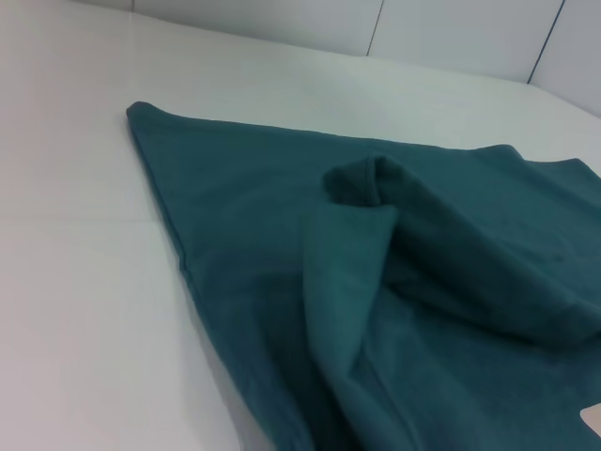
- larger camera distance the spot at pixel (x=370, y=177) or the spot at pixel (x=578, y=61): spot at pixel (x=578, y=61)
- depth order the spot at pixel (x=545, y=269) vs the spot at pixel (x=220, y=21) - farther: spot at pixel (x=220, y=21)
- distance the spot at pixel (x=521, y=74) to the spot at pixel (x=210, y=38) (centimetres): 66.6
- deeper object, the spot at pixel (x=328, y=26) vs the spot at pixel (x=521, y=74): spot at pixel (x=521, y=74)
